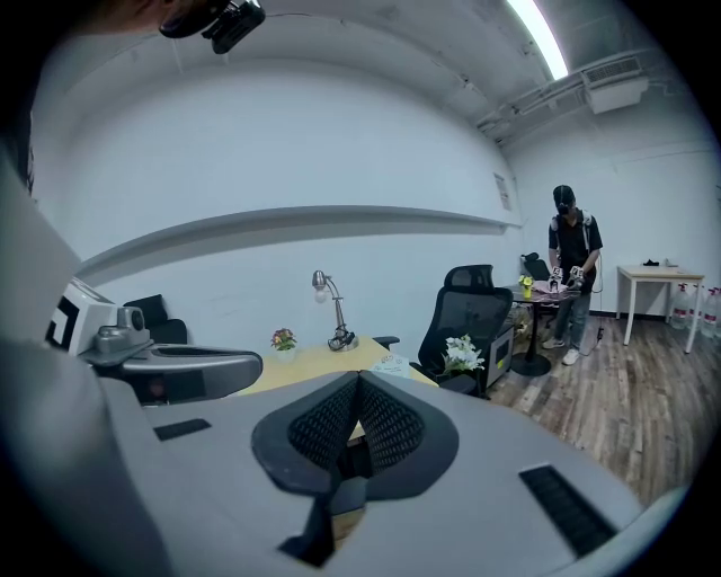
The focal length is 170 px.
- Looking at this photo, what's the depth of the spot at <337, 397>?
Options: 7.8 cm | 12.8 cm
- 7.8 cm
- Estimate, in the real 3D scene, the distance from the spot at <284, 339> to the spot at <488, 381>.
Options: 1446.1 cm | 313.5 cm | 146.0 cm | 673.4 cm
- 146.0 cm
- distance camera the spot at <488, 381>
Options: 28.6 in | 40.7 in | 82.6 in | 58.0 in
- 40.7 in
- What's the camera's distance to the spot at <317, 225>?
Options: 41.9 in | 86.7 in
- 41.9 in
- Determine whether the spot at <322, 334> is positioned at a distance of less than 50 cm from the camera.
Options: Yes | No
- No
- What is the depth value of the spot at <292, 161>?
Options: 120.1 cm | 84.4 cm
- 84.4 cm
